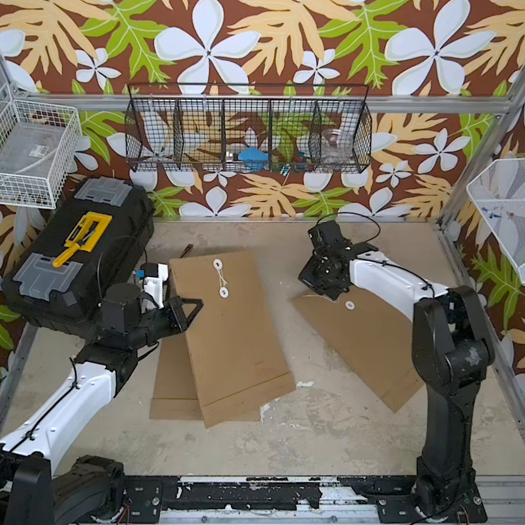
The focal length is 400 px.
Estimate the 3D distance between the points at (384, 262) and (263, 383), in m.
0.38
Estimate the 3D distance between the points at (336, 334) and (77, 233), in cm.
67.9
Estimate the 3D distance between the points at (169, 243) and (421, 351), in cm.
79.8
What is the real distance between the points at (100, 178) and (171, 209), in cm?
24.6
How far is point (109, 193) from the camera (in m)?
1.04
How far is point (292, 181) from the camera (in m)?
1.18
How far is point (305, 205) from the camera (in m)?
1.24
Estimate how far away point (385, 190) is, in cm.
118.7
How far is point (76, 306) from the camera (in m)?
0.85
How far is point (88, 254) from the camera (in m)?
0.92
